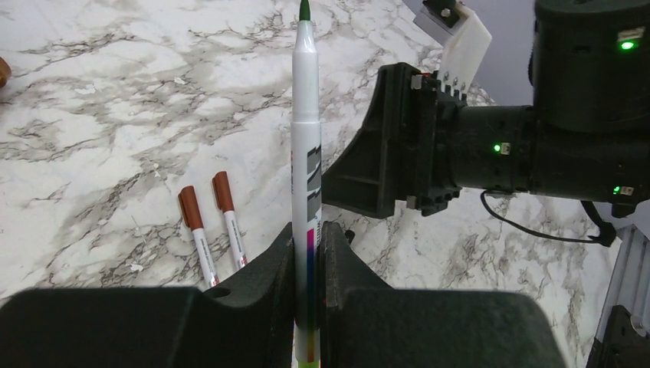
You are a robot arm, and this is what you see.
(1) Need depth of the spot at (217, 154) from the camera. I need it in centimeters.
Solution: 33.8 cm from the camera.
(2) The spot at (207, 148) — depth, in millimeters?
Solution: I'd estimate 336 mm.
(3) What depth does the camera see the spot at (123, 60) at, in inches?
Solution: Looks like 13.5 in.
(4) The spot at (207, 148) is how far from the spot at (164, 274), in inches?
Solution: About 5.1 in, straight-line.
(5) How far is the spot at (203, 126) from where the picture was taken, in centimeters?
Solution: That's 34.6 cm.
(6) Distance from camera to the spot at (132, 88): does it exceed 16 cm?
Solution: Yes.
